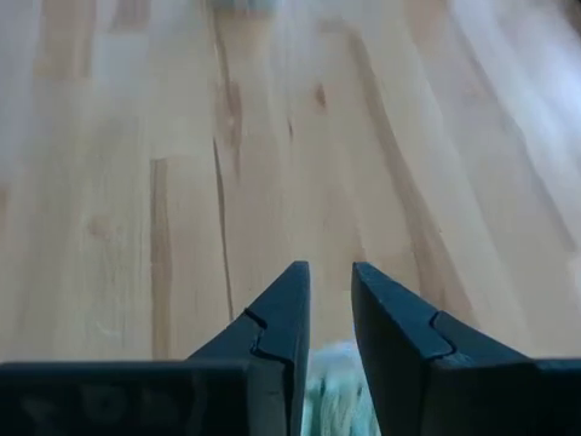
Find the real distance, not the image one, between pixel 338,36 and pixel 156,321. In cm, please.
They're about 26.6 centimetres apart.
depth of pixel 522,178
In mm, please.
I'd say 280 millimetres.
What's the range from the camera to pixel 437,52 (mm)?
Approximately 332 millimetres.
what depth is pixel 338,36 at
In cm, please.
About 33.3 centimetres from the camera.
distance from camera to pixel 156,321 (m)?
0.225 metres.
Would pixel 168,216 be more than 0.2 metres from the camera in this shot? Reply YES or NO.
YES.
